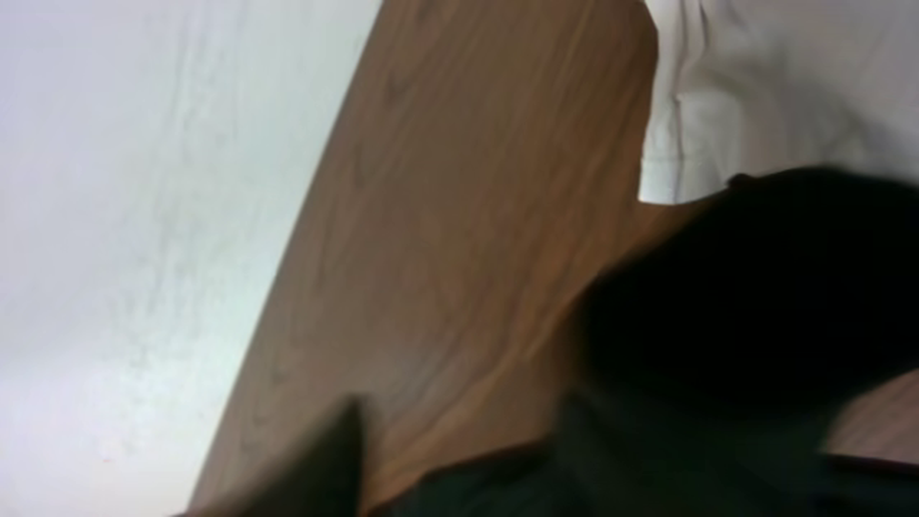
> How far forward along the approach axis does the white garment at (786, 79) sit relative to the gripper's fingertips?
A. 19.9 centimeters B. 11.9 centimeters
B.
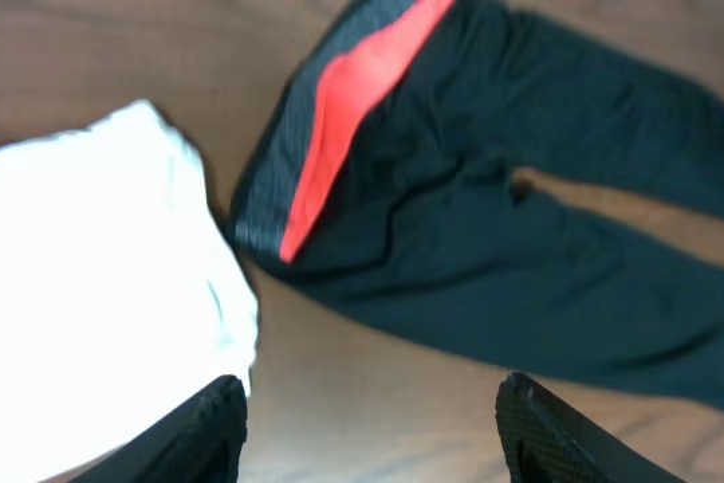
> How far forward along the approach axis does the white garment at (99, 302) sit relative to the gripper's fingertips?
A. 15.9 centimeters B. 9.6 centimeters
A.
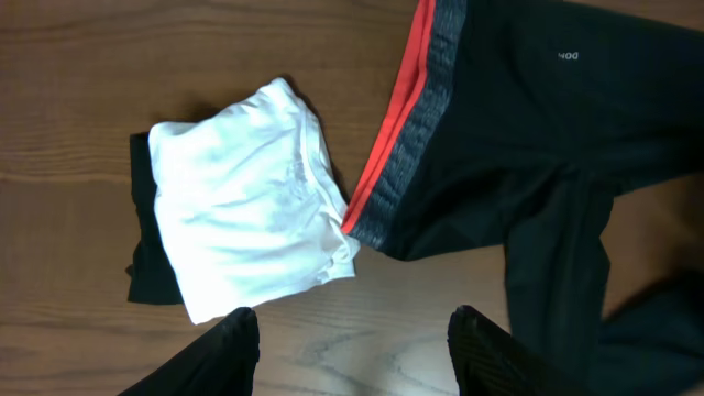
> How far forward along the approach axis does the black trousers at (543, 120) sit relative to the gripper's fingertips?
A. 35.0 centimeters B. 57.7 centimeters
A.
